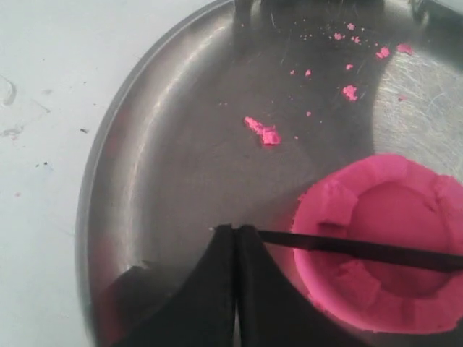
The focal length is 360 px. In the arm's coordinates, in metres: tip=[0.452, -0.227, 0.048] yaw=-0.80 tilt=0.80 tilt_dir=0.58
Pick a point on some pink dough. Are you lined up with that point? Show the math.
Pink dough: pixel (269, 135)
Going straight down, the gripper lands at: (221, 263)
Error right in the picture ≈ 0.020 m
Error up in the picture ≈ 0.058 m
Picture right, in the arm's axes = (cos(yaw), sin(yaw)) = (cos(-0.80), sin(-0.80)) = (0.697, -0.717)
Picture up, in the arm's axes = (-sin(yaw), cos(yaw)) = (0.717, 0.697)
Move = error right × picture right + error up × picture up = 0.020 × (0.697, -0.717) + 0.058 × (0.717, 0.697) = (0.056, 0.026) m
New position = tip + move = (0.452, -0.227) + (0.056, 0.026) = (0.508, -0.201) m
Length of the move = √(0.056² + 0.026²) = 0.062 m
Lined up (within 0.02 m)? 0.062 ≥ 0.02, so no
